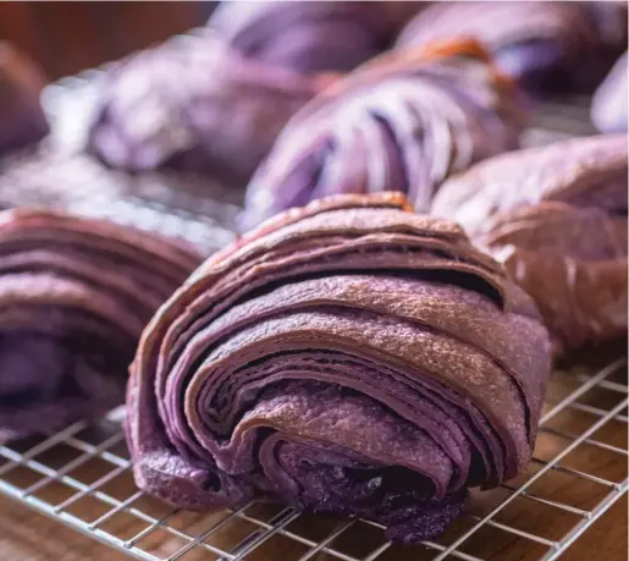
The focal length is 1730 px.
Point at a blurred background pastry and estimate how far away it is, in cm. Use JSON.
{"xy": [392, 130], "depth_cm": 55.1}
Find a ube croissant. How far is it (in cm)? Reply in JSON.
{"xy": [340, 369], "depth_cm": 39.8}
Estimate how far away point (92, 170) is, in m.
0.660
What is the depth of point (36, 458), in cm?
46.0
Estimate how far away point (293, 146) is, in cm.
56.3
